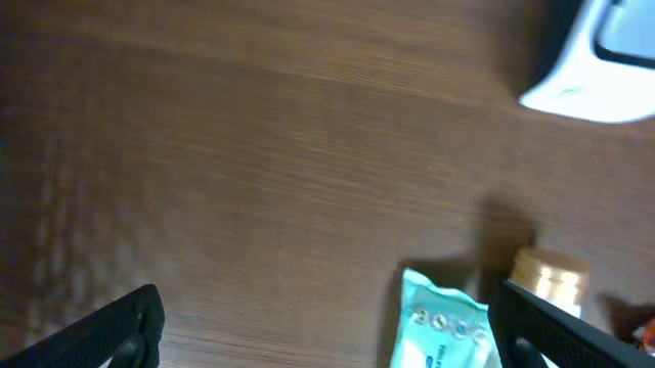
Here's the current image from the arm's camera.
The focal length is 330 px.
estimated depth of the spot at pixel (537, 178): 0.286 metres
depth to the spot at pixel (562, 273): 0.240 metres
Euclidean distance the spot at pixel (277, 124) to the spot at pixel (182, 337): 0.216 metres
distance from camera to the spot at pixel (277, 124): 0.292 metres
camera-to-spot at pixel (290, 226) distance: 0.297 metres
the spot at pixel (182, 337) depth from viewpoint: 0.307 metres
